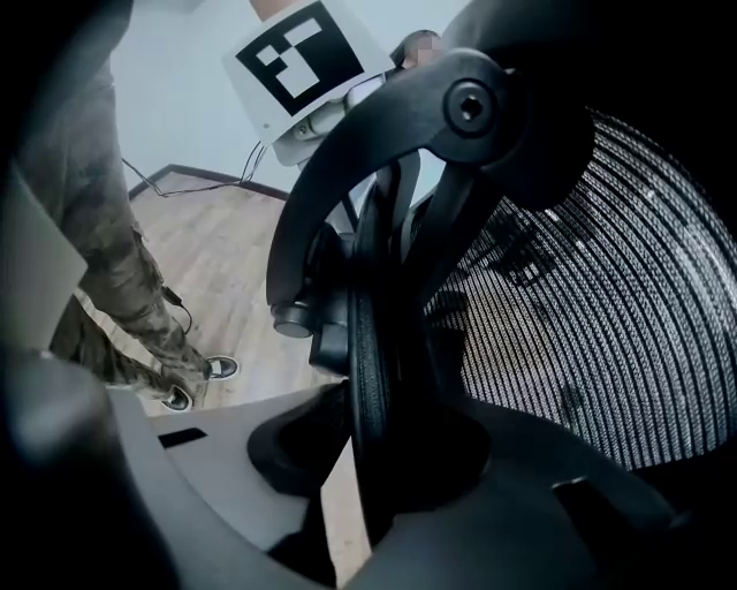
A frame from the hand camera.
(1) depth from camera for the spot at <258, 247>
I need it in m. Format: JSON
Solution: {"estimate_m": 1.04}
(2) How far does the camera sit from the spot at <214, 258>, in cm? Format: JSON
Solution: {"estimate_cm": 85}
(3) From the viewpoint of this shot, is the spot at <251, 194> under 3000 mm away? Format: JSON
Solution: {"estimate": true}
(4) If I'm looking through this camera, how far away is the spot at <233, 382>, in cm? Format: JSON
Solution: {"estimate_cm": 61}
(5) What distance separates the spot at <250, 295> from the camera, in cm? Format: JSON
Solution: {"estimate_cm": 86}
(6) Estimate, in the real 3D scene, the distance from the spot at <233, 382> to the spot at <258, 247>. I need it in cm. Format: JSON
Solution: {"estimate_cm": 84}
